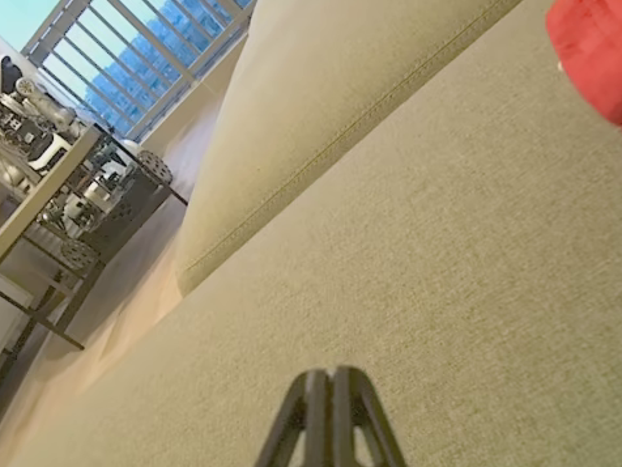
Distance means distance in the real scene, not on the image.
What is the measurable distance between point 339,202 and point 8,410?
2.688 meters

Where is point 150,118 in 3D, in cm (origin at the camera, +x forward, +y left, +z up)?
(450.2, 107.1, 75.4)

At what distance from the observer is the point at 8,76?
11.557ft

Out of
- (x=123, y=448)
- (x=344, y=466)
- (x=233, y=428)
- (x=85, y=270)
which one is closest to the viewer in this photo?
(x=344, y=466)

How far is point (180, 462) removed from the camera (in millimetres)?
327

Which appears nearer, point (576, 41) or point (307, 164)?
point (576, 41)

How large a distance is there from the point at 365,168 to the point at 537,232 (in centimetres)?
18.9

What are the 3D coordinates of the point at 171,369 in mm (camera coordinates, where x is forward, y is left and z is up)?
(424, 93, -91)

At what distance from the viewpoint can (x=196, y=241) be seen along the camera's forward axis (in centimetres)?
78.4

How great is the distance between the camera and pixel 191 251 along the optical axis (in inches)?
30.94

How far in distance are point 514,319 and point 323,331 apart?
0.108 meters

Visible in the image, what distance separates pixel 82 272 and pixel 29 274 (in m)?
0.472

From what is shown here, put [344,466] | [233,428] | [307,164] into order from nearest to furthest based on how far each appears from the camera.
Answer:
[344,466], [233,428], [307,164]

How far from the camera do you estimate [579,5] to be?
0.222 meters

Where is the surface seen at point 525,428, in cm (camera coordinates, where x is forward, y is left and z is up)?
(19.1, -6.6, -6.0)

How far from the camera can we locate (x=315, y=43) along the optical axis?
2.866ft

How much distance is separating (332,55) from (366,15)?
0.225ft

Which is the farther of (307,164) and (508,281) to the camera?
(307,164)

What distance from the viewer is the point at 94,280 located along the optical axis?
278.5 centimetres

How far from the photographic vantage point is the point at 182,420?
35.7 cm

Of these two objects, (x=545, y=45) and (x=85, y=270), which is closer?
(x=545, y=45)

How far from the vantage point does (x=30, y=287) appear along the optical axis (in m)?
3.250

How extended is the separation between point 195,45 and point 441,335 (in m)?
4.279
